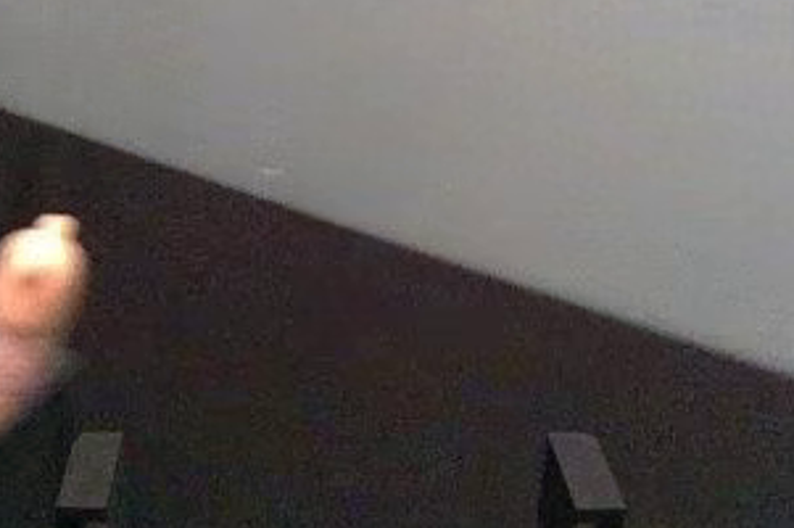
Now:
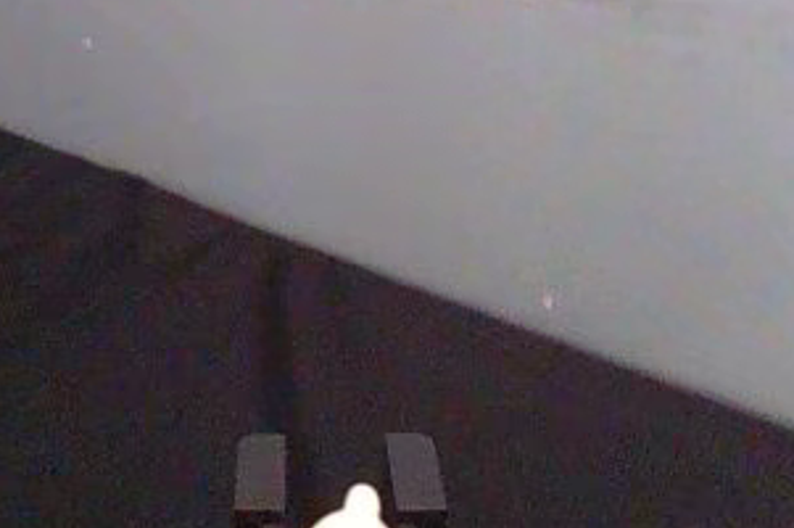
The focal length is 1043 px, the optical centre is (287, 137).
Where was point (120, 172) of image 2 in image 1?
out of view
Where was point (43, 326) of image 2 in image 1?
out of view
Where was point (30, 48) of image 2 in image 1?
out of view
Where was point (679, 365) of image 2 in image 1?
[376, 221]
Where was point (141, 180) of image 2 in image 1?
out of view
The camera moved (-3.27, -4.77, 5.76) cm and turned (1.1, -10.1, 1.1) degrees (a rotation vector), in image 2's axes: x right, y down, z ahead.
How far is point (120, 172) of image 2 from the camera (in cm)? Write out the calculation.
Match in image 1: out of view, so can't triangulate
Estimated depth ≈ 61.2 cm
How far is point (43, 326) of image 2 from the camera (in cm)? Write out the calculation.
Match in image 1: out of view, so can't triangulate
Estimated depth ≈ 48.4 cm
